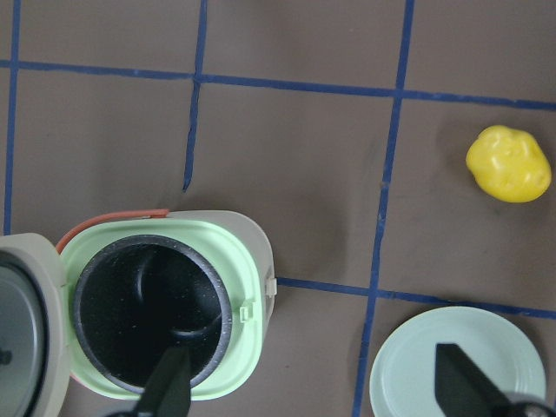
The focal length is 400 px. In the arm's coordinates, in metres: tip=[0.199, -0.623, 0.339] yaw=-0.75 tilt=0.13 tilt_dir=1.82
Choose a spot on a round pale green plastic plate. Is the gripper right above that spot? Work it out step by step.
Round pale green plastic plate: pixel (402, 373)
Going straight down, the gripper lands at: (321, 249)
Error right in the image ≈ 0.096 m
Error up in the image ≈ -0.153 m
Image right, in the arm's axes = (cos(yaw), sin(yaw)) = (cos(-0.75), sin(-0.75)) = (0.732, -0.682)
Image up, in the arm's axes = (-sin(yaw), cos(yaw)) = (0.682, 0.732)
Move = error right × image right + error up × image up = 0.096 × (0.732, -0.682) + (-0.153) × (0.682, 0.732) = (-0.034, -0.177) m
Goal = tip + move = (0.199, -0.623) + (-0.034, -0.177) = (0.165, -0.800) m
Length of the move = √((-0.034)² + (-0.177)²) = 0.180 m
Lined up (within 0.02 m)? 0.180 ≥ 0.02, so no
